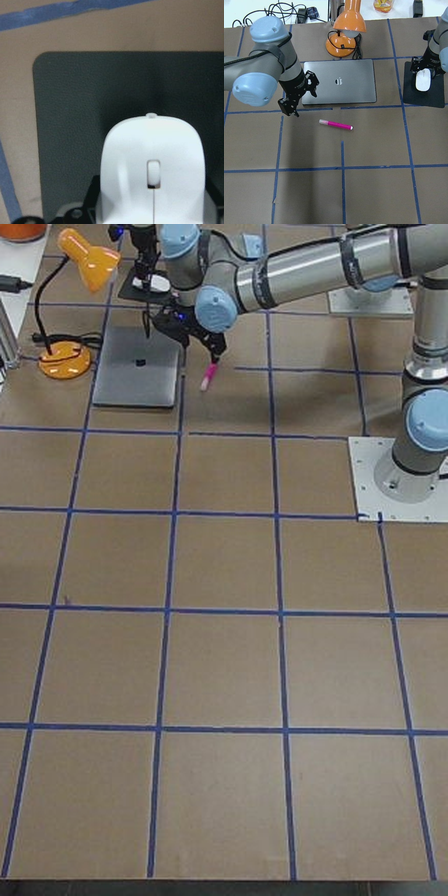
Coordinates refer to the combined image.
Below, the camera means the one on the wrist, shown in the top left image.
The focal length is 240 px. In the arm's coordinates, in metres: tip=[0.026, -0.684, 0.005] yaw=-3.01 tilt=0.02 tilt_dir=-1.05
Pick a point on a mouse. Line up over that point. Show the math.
Mouse: at (152, 151)
Where the gripper would land: (149, 186)
Error right in the image: about 0.000 m
Error up in the image: about 0.034 m
Image right, in the arm's axes = (cos(yaw), sin(yaw)) = (cos(-3.01), sin(-3.01)) = (-0.991, -0.131)
Image up, in the arm's axes = (-sin(yaw), cos(yaw)) = (0.131, -0.991)
Move = error right * image right + error up * image up = 0.000 * (-0.991, -0.131) + 0.034 * (0.131, -0.991) = (0.004, -0.034) m
New position = tip + move = (0.026, -0.684) + (0.004, -0.034) = (0.030, -0.718) m
Distance to move = sqrt(0.004^2 + (-0.034)^2) = 0.034 m
Lined up before moving (within 0.02 m)? 0.034 >= 0.02, so no
